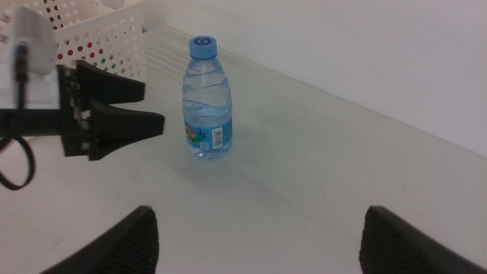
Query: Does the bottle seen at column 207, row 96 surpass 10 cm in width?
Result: No
